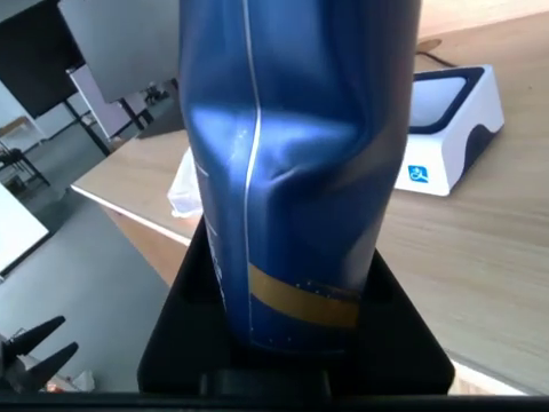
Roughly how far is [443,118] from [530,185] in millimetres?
85

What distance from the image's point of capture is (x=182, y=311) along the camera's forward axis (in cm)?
7.6

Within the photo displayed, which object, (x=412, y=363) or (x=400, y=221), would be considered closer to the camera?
(x=412, y=363)

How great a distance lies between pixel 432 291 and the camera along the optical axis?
0.948 ft

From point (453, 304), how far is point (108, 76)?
1082 mm

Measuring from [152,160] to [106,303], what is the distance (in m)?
1.473

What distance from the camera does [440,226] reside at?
1.078 ft

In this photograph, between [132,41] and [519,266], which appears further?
[132,41]

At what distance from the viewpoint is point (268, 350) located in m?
0.069

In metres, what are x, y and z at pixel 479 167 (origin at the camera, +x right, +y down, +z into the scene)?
(0.184, -0.035, 0.357)

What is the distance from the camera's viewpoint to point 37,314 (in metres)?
2.324

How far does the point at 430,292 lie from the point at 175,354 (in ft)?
0.855

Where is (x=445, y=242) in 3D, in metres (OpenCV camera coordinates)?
(0.136, 0.029, 0.315)

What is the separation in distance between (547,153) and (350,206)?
35.4cm

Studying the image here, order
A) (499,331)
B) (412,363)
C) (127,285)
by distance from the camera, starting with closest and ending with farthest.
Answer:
(412,363) < (499,331) < (127,285)

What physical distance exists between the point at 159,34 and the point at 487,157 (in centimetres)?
78.6

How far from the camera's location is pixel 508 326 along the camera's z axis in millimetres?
248

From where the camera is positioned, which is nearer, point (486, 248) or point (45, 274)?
point (486, 248)

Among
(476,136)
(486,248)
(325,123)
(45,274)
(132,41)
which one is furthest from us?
(45,274)

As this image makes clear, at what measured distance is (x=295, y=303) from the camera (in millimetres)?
63

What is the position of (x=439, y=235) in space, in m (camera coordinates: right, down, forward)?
(0.135, 0.024, 0.322)

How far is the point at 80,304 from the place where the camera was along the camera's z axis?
2152 mm

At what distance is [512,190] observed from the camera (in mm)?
321
